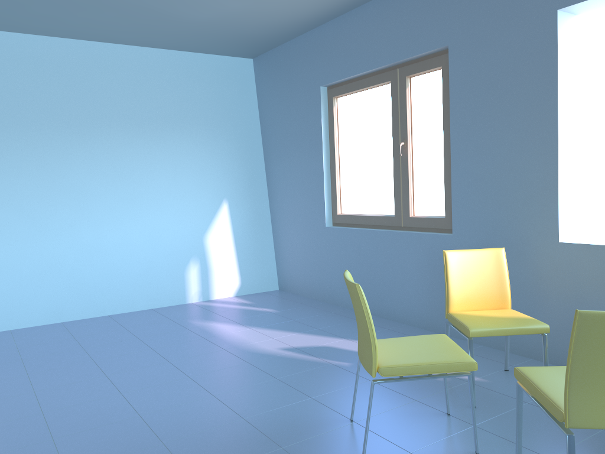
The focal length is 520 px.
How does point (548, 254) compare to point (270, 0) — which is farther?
point (270, 0)

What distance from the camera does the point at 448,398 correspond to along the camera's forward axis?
261 centimetres

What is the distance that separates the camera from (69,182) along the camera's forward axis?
181 inches

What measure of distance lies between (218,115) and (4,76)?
6.33ft

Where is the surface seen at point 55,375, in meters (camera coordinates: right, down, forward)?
(-1.50, 0.91, 3.19)

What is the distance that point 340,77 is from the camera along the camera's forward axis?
446 centimetres

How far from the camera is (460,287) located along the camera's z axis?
112 inches

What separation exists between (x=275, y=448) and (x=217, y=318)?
2348 mm

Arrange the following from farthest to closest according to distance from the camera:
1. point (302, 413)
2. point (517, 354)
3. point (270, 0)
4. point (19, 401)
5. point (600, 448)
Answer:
point (270, 0)
point (517, 354)
point (19, 401)
point (302, 413)
point (600, 448)

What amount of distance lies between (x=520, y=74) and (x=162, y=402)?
270 centimetres

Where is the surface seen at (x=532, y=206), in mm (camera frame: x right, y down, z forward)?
(1337, -119, 3052)

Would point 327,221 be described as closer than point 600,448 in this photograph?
No

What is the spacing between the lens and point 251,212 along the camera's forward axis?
18.1ft

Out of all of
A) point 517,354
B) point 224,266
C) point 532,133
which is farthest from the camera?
point 224,266

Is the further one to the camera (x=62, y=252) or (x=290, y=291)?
(x=290, y=291)

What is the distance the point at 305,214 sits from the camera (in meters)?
5.06

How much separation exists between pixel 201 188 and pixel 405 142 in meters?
2.23

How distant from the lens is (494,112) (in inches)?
127

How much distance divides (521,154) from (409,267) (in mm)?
1228

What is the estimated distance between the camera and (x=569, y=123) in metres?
2.94

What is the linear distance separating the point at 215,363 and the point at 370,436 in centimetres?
135

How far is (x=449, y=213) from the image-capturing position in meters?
3.64

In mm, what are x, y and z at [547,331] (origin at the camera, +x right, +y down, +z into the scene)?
(1160, 493, 2475)
